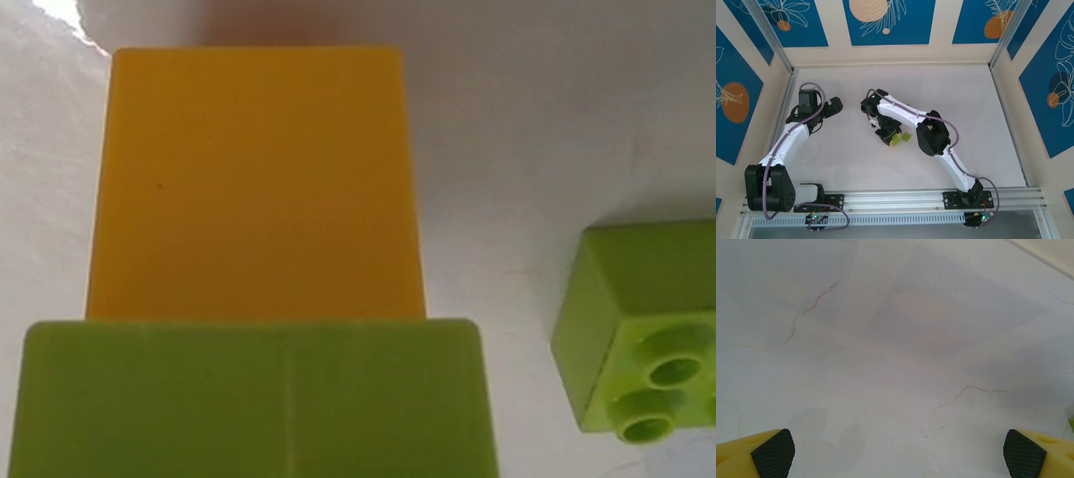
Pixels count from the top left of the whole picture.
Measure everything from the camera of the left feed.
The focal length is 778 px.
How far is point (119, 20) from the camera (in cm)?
9.9
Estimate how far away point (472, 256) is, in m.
0.13
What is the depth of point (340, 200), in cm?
7.9
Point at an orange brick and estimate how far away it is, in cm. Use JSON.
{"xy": [257, 178], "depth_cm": 8.0}
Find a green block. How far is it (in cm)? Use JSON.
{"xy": [249, 445], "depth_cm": 5.7}
